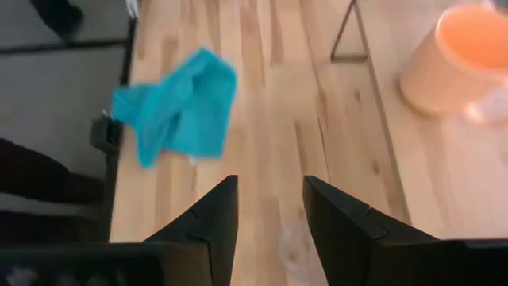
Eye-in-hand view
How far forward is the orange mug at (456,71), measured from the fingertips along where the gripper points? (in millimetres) That'd be 151 mm.
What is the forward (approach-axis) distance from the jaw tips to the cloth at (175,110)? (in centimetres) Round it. About 36 cm.
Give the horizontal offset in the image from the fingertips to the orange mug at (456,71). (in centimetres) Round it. 18 cm to the right, approximately.
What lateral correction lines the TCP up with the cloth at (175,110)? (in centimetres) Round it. 15 cm to the left to line up with the cloth at (175,110).
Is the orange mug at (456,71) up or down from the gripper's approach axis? To aim directly at the orange mug at (456,71), the end effector must shift, in its own frame, up.
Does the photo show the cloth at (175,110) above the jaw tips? Yes.
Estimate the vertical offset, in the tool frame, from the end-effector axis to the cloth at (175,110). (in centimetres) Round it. The up/down move of the end effector in its own frame that lines it up with the cloth at (175,110) is 6 cm down.
